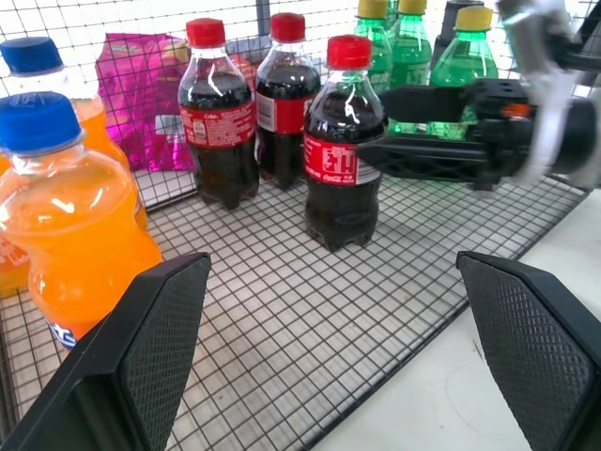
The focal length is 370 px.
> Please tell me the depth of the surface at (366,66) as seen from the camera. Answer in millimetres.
~243 millimetres
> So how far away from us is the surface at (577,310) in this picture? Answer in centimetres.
~6.7 centimetres
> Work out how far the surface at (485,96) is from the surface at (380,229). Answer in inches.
~5.8 inches
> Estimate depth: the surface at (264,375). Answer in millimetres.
~229 millimetres
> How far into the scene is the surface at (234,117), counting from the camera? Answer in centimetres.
~30.4 centimetres
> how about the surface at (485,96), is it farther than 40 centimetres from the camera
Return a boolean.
False
